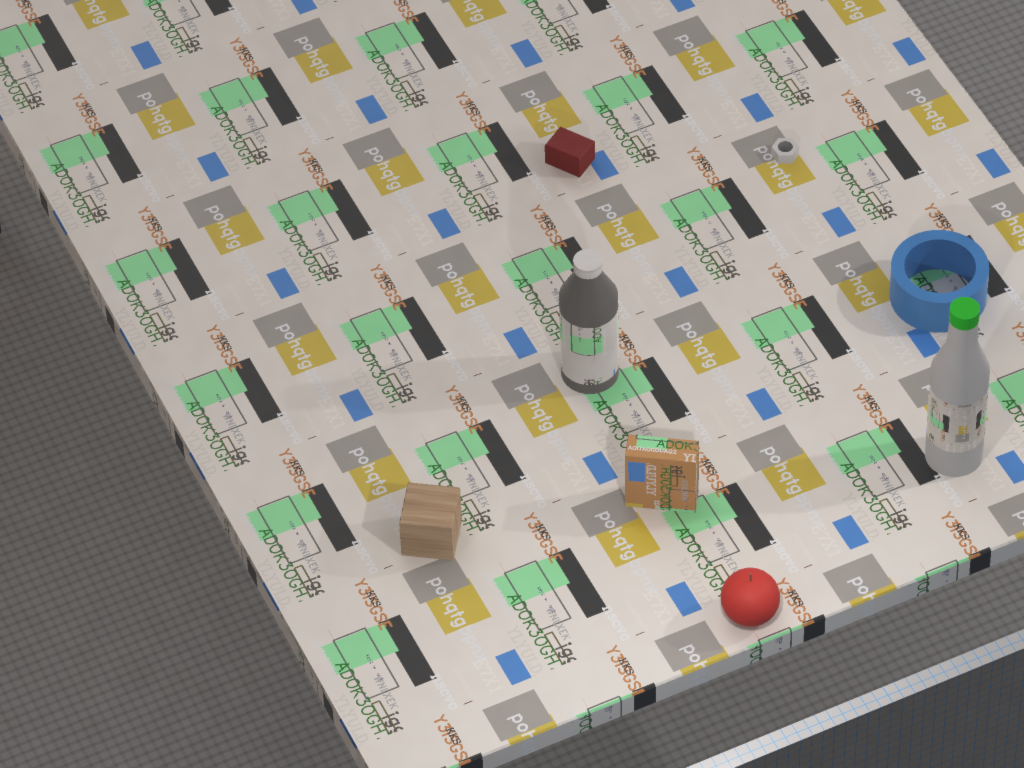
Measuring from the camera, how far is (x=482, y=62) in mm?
5168

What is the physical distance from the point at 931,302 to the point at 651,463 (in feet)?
1.249

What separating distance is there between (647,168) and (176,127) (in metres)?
0.525

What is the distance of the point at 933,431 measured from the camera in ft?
15.522

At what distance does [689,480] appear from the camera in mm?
4706

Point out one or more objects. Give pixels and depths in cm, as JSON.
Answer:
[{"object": "block", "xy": [569, 152], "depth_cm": 503.4}]

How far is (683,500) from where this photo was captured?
15.525 feet

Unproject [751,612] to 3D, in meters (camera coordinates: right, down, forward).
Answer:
(0.239, 0.228, 4.613)

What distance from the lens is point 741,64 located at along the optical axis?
5.156 meters

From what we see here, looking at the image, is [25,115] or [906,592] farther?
[25,115]

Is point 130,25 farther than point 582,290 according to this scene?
Yes

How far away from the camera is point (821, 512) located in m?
4.742

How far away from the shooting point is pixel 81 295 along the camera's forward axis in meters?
5.853

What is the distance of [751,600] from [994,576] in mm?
978

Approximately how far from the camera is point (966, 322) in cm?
460.4

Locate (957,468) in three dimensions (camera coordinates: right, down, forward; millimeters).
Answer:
(459, 87, 4757)

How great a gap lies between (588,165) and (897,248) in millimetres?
371
